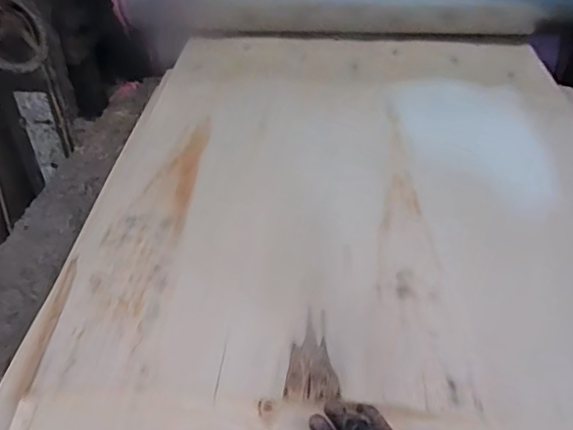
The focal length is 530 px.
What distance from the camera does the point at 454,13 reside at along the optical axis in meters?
1.301

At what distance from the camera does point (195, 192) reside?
32.65 inches

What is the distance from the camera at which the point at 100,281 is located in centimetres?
69.2

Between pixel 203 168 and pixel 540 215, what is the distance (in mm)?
539

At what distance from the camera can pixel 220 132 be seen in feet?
3.162

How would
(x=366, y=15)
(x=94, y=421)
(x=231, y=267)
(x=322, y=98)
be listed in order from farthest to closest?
(x=366, y=15) > (x=322, y=98) > (x=231, y=267) > (x=94, y=421)

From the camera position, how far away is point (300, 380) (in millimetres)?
570

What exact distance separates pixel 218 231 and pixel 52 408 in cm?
31.0

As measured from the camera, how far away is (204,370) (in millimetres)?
581

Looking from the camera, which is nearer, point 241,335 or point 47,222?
point 241,335

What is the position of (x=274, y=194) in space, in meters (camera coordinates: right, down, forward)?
(-0.019, -0.032, 0.808)

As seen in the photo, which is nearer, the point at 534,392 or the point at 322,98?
the point at 534,392

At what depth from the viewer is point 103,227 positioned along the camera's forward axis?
790 millimetres

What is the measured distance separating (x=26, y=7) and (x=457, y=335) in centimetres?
98.8

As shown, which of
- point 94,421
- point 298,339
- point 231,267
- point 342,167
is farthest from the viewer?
point 342,167

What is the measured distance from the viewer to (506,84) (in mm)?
1148

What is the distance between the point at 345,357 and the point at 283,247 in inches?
7.41

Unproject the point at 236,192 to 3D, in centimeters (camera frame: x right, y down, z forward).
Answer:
(-7.8, -3.5, 82.2)

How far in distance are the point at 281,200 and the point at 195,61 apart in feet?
1.943

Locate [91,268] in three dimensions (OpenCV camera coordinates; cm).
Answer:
(-26.6, 7.3, 71.2)

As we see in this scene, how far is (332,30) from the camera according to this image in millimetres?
1315

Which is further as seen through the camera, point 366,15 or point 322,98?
point 366,15

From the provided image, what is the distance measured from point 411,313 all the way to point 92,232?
1.582ft
